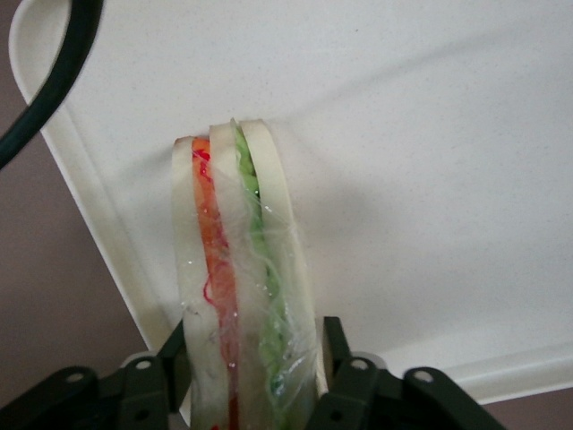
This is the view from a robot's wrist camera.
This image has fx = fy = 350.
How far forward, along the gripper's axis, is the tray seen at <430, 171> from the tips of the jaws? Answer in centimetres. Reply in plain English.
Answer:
To be level with the tray seen at <430, 171>, the gripper must still advance 2 centimetres.
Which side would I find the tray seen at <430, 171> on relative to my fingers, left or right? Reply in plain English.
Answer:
Aligning the TCP with the tray seen at <430, 171> requires a shift to the right.
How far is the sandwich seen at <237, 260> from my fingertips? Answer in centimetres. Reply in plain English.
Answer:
The gap from the gripper tips to the sandwich seen at <237, 260> is around 5 centimetres.
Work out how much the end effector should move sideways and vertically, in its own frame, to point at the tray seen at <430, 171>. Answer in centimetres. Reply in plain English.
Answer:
To center the tray seen at <430, 171> on the tool axis, the gripper moves 8 centimetres right and 7 centimetres up.
